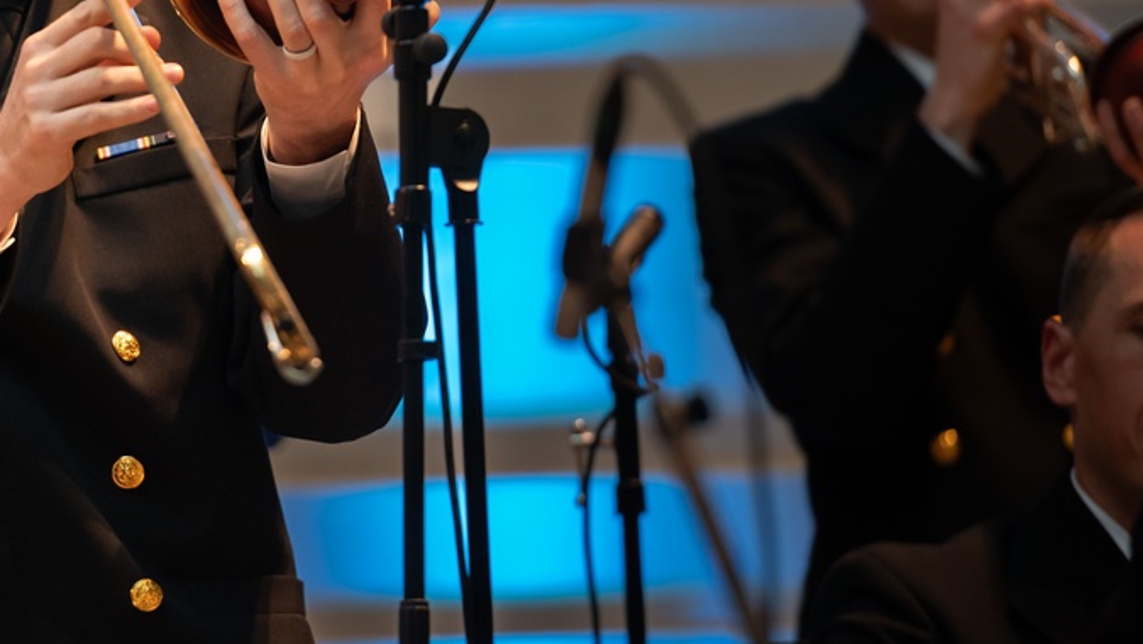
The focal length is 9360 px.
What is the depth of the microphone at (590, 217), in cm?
637.4
